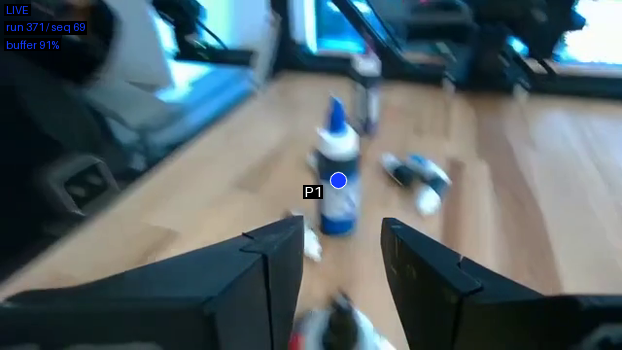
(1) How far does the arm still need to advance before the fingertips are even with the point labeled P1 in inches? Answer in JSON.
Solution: {"result_in": 4.9}
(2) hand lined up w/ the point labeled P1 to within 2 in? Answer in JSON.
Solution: {"result": true}
